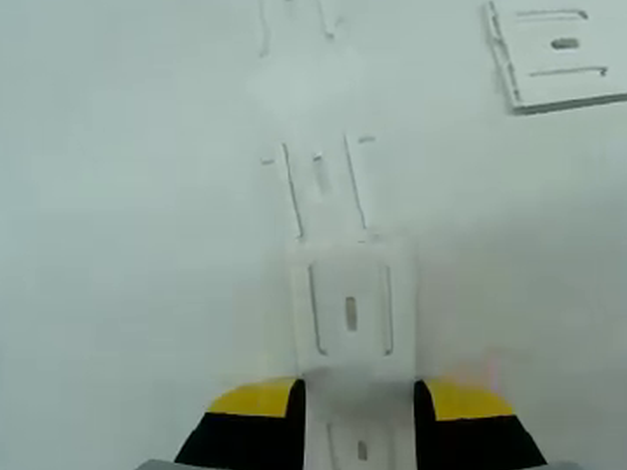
(1) Please report the distance between the lens and the point at [149, 268].
Solution: ~14.9 centimeters
(2) Along the viewing direction, how far away is the point at [484, 165]?
Solution: ~12.0 centimeters
(3) what is distance of the point at [268, 182] to the camera
Solution: ~13.5 centimeters
(4) What distance separates the point at [138, 238] from the camera?
Solution: ~14.9 centimeters
(5) For this image, determine the depth of the point at [538, 119].
Solution: ~11.4 centimeters
(6) How far back from the lens is the point at [381, 380]?
Solution: ~13.1 centimeters
(7) Please report the distance between the lens and the point at [49, 163].
Solution: ~15.8 centimeters
